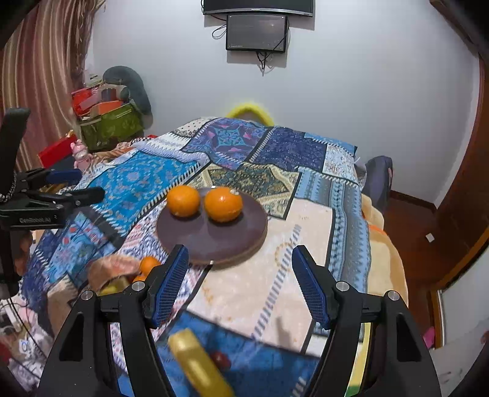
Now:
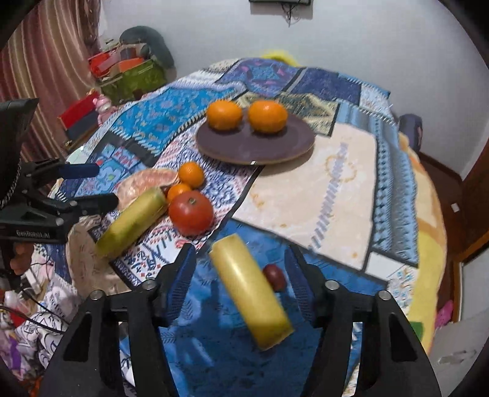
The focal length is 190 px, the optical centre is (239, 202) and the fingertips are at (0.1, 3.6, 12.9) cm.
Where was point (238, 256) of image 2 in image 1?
[189, 347]
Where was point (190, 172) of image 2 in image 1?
[150, 265]
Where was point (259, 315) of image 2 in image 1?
[207, 388]
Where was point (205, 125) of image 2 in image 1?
[166, 210]
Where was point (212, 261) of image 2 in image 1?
[170, 347]
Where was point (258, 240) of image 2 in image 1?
[207, 331]
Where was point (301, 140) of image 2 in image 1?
[254, 230]
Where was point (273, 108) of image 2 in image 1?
[228, 199]
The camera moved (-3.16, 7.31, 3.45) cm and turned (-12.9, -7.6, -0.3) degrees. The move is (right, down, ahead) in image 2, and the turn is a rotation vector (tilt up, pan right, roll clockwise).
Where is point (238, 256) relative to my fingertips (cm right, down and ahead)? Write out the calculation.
Match in image 1: (189, 347)
Lens distortion: too large to triangulate
Estimated depth ~ 16.0 cm
Right of the camera ~ -0.1 cm
Down from the camera ~ 4.7 cm
Offset = (right, down, depth) - fingertips = (-0.1, 4.7, 16.0) - (0.1, 3.6, 12.9) = (-0.2, 1.1, 3.1) cm
Would the fingertips close on that exact spot? no
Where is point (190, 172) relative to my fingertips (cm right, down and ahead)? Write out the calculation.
Match in image 1: (150, 265)
Lens distortion: too large to triangulate
Estimated depth ~ 23.1 cm
Right of the camera ~ -6.1 cm
Down from the camera ~ -3.8 cm
Offset = (right, down, depth) - fingertips = (-6.1, -3.8, 23.1) - (0.1, 3.6, 12.9) = (-6.2, -7.4, 10.2) cm
Would the fingertips close on that exact spot? no
